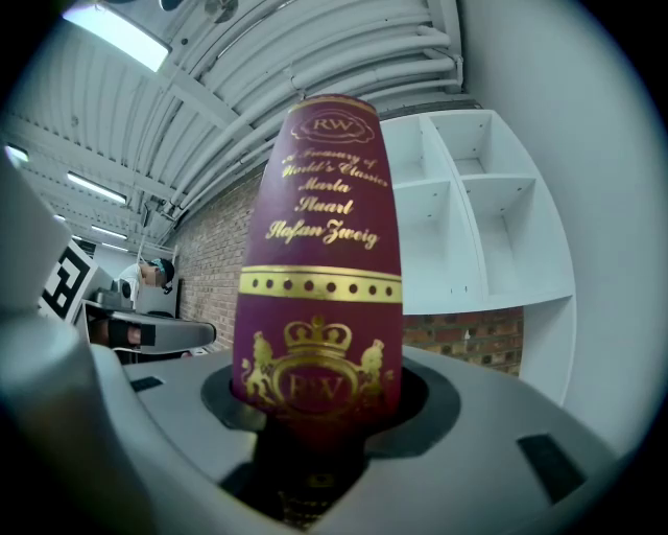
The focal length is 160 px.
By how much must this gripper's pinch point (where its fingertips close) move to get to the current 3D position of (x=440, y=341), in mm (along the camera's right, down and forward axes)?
(418, 238, 398)

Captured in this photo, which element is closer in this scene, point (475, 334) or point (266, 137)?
point (475, 334)

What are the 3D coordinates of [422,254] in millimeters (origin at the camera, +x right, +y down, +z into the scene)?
(325, -41, 537)

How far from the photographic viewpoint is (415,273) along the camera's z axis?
1.759 ft

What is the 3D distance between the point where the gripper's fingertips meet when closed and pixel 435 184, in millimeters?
449

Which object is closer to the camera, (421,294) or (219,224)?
(421,294)

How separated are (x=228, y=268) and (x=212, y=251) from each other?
43.3cm

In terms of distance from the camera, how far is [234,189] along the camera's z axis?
1435 millimetres

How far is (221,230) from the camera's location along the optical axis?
1353mm

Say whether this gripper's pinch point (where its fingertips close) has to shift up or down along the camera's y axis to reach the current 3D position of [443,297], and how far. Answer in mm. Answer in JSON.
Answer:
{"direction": "down", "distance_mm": 58}

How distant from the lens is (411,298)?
52.7 centimetres

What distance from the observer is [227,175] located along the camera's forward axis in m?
1.347

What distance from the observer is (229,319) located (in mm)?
1045

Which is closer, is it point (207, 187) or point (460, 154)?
point (460, 154)

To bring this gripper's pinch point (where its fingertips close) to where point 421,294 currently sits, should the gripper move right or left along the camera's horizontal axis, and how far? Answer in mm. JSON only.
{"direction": "right", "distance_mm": 317}

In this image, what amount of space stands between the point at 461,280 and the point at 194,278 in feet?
7.425

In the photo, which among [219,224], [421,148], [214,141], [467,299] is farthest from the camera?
[219,224]

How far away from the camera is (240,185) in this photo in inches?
54.71

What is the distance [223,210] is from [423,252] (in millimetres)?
1830

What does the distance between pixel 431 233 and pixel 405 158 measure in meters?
0.350

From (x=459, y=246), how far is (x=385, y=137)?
0.484m

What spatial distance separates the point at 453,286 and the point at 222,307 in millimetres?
1477

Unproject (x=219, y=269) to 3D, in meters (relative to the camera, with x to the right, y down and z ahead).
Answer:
(-1.022, 0.032, 1.230)

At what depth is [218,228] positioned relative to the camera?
1.395 m

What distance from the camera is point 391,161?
59.6cm

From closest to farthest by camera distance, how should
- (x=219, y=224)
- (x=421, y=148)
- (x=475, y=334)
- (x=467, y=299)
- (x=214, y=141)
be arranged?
(x=467, y=299), (x=475, y=334), (x=421, y=148), (x=214, y=141), (x=219, y=224)

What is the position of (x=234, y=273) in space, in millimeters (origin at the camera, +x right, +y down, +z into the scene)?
(-781, 61, 1115)
